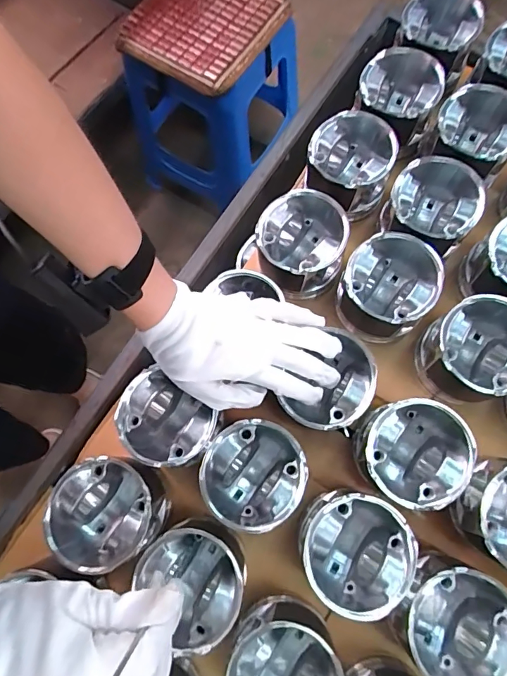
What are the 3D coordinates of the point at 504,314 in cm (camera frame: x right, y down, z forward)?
(24.0, -2.3, 41.8)

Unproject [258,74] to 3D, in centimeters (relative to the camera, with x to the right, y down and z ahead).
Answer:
(1.1, -53.8, 89.1)

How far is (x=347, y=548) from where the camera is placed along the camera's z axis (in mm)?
415

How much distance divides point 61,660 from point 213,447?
19.5 centimetres

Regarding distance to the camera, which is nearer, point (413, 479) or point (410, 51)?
point (413, 479)

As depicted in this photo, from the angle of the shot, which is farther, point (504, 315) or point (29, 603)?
point (504, 315)

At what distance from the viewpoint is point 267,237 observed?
1.513 ft

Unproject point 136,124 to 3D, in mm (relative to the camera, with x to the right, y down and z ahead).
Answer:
(-297, -543, 1114)

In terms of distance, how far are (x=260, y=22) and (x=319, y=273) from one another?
721 mm

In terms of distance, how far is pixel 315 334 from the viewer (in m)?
0.409

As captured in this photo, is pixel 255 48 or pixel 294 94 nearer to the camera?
pixel 255 48

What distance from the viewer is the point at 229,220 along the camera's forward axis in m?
0.534

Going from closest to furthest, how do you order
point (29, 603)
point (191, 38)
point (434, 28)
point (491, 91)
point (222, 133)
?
point (29, 603), point (491, 91), point (434, 28), point (191, 38), point (222, 133)

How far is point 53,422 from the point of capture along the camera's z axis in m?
1.137

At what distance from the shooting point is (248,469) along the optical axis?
43.3 centimetres

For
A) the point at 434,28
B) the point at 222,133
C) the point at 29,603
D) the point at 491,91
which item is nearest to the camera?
the point at 29,603

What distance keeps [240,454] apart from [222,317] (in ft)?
0.428

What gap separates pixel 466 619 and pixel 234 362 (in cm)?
29.9

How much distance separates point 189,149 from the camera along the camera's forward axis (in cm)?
128.1

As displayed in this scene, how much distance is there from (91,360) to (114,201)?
3.079ft

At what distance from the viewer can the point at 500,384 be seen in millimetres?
405

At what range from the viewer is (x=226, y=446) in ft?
1.306

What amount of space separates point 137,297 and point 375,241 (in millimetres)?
244
